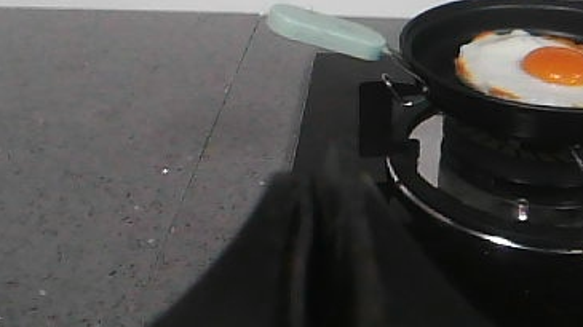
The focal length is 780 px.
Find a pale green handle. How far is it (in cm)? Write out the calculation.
Pixel: (345, 37)
Opposite edges: (267, 16), (388, 48)
Apparent size = sqrt((388 - 267)^2 + (48 - 16)^2) = 125 px
Physical size ≈ 6.6 cm
Distance from the camera = focal length * physical size / apparent size = 780 * 6.6 / 125 = 41.2 cm
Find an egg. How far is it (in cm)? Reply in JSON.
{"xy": [519, 66], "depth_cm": 45.2}
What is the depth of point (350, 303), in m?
0.090
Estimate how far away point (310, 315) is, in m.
0.098
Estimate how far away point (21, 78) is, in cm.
61.3
